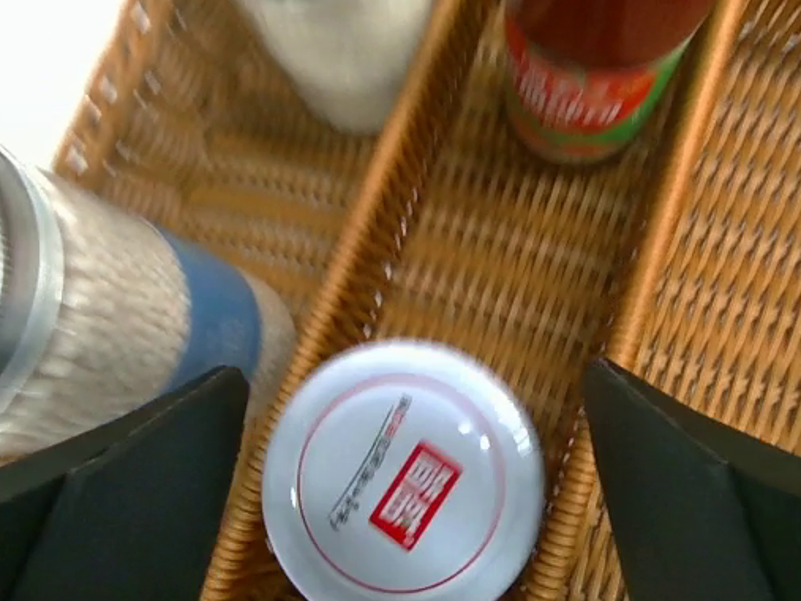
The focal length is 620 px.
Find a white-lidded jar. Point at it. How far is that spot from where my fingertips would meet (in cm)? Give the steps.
Where the fingertips would meet: at (413, 377), depth ≈ 14.9 cm
White-lidded jar: at (403, 486), depth ≈ 13.2 cm
Forward = object depth − fingertip depth = 13.2 − 14.9 = -1.7 cm
Right of the fingertips ≈ -0.1 cm
Down from the fingertips ≈ 2.1 cm
Total distance = √(forward² + right² + down²) = √((-1.7)² + (-0.1)² + 2.1²) = 2.7 cm
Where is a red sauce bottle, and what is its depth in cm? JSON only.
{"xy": [609, 38], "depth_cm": 14.9}
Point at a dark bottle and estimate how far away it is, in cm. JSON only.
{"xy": [329, 7], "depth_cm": 17.0}
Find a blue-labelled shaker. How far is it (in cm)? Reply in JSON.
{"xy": [68, 307], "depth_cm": 10.8}
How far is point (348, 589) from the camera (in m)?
0.130
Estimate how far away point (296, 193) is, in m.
0.247
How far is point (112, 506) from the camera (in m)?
0.088
